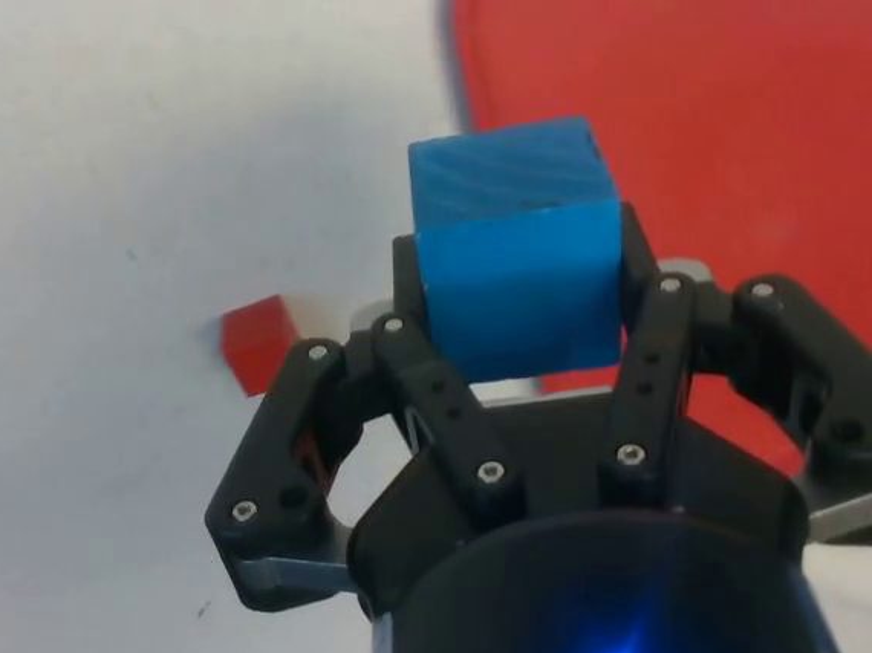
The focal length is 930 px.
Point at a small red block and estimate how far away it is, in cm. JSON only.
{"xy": [257, 335], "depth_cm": 40.6}
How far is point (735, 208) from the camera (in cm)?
42.7
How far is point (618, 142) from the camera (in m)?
0.397
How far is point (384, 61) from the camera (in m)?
0.362
